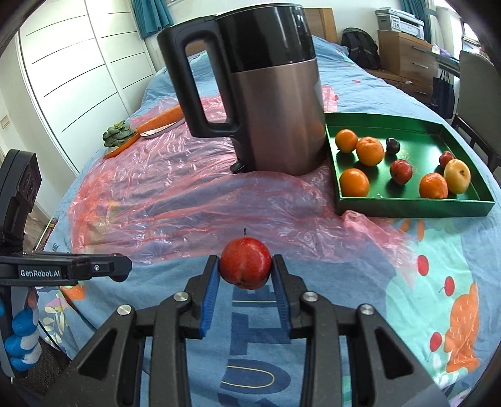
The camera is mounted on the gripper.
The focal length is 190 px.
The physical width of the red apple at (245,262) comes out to 3.3cm.
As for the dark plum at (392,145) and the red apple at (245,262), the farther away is the dark plum.
